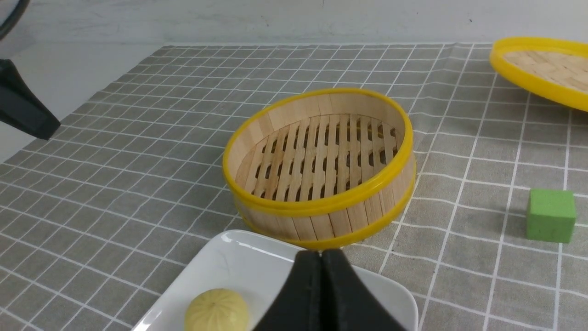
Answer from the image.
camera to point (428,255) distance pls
41.4 centimetres
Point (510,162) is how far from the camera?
49.0 centimetres
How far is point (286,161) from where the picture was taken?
55.3 centimetres
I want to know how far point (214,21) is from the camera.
103.2 centimetres
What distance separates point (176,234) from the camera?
53.5 centimetres
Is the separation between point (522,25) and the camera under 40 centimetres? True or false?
false
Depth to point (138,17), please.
116.5 centimetres
